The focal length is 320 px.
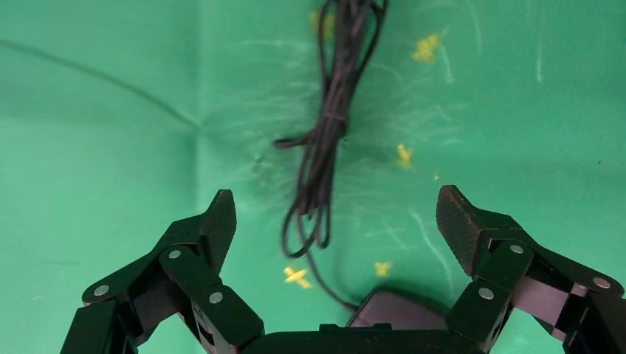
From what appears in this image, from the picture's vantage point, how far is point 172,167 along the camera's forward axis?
16.5 centimetres

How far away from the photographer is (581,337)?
8.5 centimetres

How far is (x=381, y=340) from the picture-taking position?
2.62 inches

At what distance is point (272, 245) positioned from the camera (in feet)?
0.629

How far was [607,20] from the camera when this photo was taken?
18.1 centimetres

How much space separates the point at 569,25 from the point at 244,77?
0.181 meters

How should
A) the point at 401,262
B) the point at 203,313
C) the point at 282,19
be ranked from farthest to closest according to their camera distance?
the point at 401,262, the point at 282,19, the point at 203,313

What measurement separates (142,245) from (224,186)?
0.057 metres

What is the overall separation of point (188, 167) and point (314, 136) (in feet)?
0.222

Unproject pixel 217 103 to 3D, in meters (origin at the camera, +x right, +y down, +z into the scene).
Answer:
(-0.048, -0.038, 0.158)

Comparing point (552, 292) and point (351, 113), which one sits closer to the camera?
point (552, 292)

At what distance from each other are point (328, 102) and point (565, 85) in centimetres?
14.5

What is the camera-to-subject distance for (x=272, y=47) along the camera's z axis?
0.154 m

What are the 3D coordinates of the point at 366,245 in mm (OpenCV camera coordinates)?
(33, 42, 205)

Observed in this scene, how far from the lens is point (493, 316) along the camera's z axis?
74mm

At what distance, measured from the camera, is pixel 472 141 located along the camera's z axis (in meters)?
0.191

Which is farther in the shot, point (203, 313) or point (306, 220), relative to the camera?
point (306, 220)

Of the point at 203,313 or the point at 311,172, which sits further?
the point at 311,172

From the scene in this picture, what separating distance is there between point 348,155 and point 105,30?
0.129m

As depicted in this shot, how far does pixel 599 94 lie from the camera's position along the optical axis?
0.196 meters

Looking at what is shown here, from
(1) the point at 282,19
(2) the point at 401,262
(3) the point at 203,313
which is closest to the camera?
(3) the point at 203,313

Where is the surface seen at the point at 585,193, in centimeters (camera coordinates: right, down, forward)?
(18.7, 0.9, 22.0)

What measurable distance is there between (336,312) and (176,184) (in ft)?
0.438
